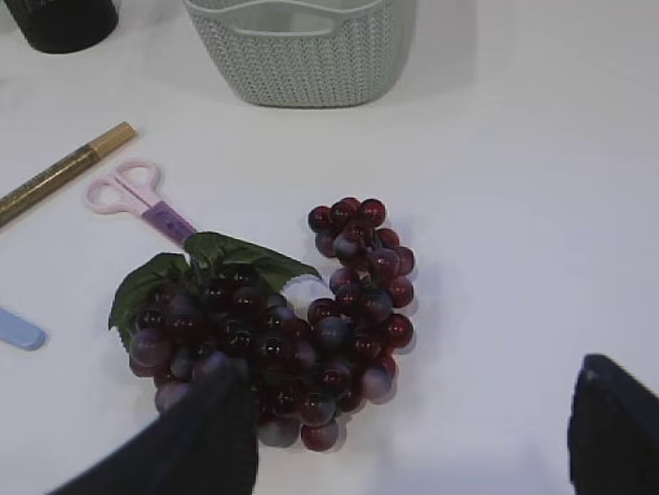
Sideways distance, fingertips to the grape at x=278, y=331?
Left by 61 millimeters.
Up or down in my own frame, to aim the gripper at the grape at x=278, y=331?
Down.
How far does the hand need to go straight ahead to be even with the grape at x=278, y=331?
Around 167 millimeters.
